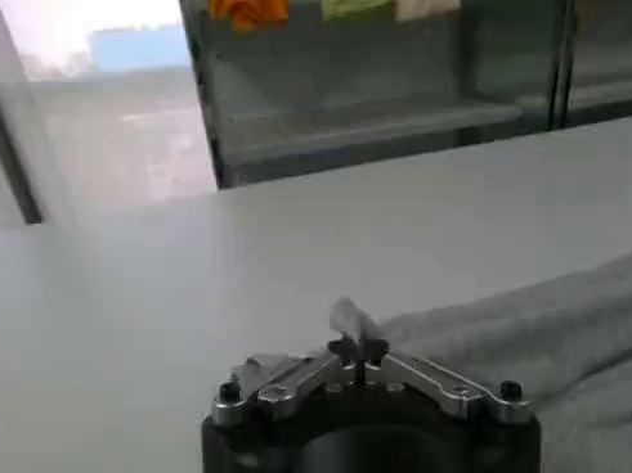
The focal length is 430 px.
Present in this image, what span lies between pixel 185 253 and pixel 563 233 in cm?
34.6

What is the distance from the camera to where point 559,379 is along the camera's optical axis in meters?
0.21

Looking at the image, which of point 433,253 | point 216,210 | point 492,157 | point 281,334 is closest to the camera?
point 281,334

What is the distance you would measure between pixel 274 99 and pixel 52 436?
4.407ft

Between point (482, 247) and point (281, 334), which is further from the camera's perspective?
point (482, 247)

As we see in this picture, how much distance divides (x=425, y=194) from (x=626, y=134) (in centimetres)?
39.9

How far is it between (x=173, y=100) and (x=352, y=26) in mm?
688

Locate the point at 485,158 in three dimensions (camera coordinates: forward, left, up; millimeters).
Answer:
(596, -242, 111)

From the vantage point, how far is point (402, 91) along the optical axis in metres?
1.54

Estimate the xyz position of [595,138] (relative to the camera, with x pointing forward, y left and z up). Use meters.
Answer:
(0.632, -0.428, 0.151)

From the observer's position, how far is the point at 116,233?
48.0cm

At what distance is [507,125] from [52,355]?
1.43m

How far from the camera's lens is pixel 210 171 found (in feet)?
5.52

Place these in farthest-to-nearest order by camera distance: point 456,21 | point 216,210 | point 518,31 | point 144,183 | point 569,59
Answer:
point 144,183 > point 456,21 > point 518,31 > point 569,59 > point 216,210

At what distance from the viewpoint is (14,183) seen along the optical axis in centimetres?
154.5

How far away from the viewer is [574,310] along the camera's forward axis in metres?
0.26

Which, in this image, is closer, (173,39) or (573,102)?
(573,102)

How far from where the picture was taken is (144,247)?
1.437ft

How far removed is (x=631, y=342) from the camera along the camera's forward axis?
22.8 cm

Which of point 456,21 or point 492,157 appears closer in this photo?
point 492,157

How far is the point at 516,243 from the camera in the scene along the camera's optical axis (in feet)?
1.17

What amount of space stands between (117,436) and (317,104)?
139.0 cm

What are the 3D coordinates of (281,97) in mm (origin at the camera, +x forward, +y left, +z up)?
(1444, 116, 471)
